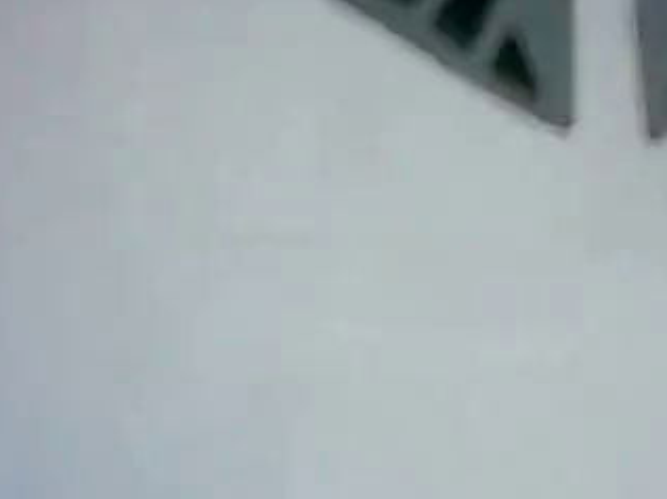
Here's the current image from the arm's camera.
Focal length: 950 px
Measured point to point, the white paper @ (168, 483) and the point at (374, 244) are 3 inches apart.
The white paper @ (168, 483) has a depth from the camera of 8 inches.
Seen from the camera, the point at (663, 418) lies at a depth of 8 inches.
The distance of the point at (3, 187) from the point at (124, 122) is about 1 inch.
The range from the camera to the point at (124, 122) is 7 inches.
